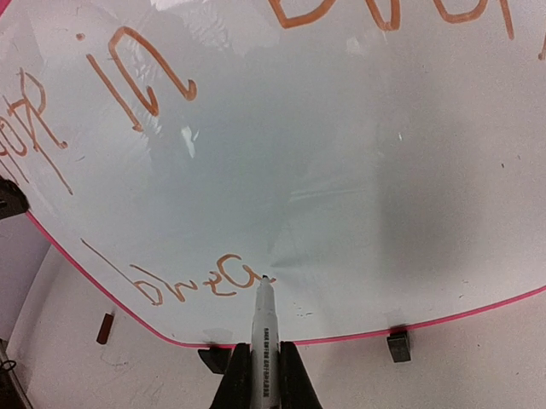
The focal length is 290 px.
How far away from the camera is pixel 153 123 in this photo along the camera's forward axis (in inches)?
4.06

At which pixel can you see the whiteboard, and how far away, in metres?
[358,170], 0.106 metres

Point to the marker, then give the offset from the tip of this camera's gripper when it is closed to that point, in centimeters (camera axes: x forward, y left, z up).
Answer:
(261, 328), offset (0.7, 0.4, 0.6)

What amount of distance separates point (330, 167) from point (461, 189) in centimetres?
5.9

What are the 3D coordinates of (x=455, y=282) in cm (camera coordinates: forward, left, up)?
(14.5, -11.3, -4.5)

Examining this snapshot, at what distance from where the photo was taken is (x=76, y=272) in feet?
1.397

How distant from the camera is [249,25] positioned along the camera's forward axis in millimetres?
77

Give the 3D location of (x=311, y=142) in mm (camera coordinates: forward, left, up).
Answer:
(102, -16, 22)

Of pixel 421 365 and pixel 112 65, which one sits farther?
pixel 421 365

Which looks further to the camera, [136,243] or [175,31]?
[136,243]

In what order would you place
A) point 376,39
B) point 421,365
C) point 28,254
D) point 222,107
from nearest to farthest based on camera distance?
point 376,39
point 222,107
point 421,365
point 28,254

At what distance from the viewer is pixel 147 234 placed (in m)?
0.147

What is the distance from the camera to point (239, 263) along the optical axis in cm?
15.2

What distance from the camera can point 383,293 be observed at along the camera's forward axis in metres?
0.158

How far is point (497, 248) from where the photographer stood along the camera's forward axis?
124mm

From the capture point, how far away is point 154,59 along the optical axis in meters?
0.086

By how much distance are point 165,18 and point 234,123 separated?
0.044 meters

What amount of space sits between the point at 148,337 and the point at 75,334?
16.6 cm

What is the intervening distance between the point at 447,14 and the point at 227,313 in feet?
0.658
